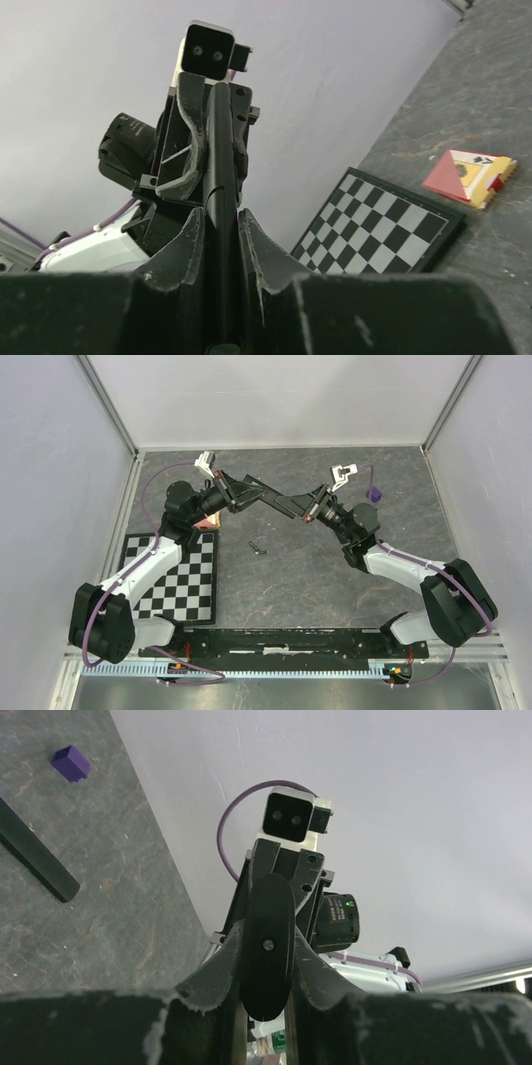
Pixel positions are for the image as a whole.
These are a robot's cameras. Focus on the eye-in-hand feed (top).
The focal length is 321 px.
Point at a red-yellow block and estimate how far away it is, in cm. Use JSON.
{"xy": [470, 176], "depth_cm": 38.7}
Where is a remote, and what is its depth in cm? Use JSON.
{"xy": [219, 163], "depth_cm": 15.2}
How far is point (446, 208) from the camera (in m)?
0.396
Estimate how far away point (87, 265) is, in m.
0.420
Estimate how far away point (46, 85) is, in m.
0.701
